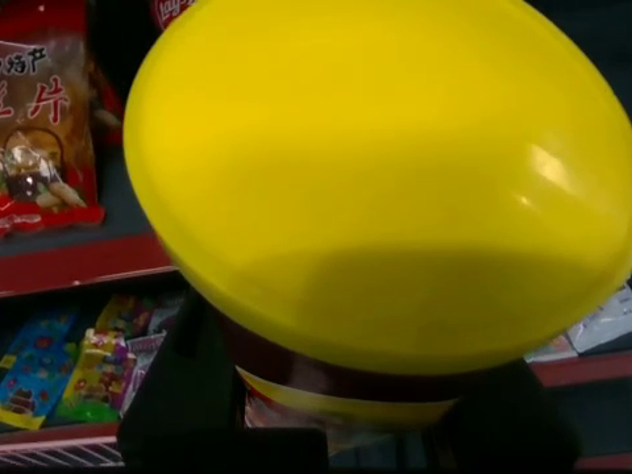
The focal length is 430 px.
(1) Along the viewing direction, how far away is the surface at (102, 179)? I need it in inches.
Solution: The depth is 18 inches.
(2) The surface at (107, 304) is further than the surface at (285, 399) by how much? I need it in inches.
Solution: Roughly 29 inches.
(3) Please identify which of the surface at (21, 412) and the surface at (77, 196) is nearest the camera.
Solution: It's the surface at (77, 196).
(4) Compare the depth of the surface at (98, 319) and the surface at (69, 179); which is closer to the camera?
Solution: The nearer one is the surface at (69, 179).
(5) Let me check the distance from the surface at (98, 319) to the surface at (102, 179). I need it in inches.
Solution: The distance is about 17 inches.
